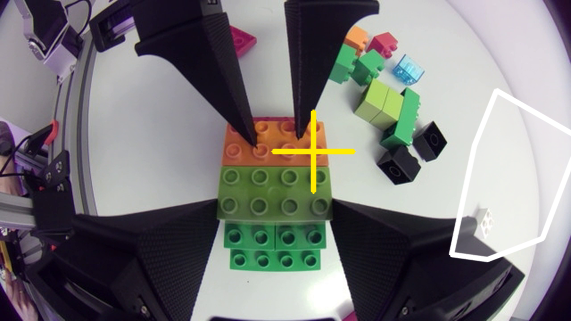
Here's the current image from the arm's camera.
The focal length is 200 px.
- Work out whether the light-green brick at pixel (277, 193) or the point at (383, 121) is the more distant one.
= point at (383, 121)
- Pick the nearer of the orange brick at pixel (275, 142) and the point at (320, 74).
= point at (320, 74)
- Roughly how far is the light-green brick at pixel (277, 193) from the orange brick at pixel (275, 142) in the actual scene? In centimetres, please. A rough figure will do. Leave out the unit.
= 3
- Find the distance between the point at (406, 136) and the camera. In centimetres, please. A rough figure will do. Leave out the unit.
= 16
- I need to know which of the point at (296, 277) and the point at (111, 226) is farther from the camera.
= point at (296, 277)
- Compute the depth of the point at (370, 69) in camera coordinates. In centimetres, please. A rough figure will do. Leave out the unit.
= 18
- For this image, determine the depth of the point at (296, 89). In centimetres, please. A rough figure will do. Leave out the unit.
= 9
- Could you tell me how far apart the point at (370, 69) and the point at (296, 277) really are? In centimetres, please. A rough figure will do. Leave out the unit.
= 21
